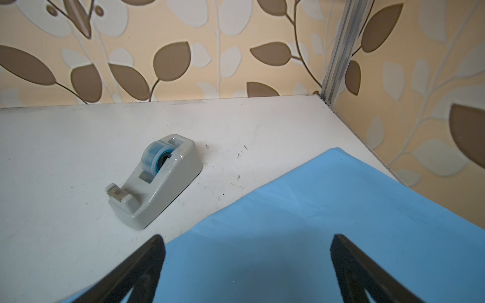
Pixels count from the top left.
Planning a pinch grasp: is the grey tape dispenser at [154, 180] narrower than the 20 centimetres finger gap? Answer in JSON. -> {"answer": true}
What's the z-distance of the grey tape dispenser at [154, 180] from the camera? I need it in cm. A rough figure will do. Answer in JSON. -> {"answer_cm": 21}
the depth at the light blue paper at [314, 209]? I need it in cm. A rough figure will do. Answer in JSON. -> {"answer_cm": 22}
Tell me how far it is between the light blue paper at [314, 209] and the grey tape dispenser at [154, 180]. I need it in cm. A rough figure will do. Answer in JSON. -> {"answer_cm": 20}
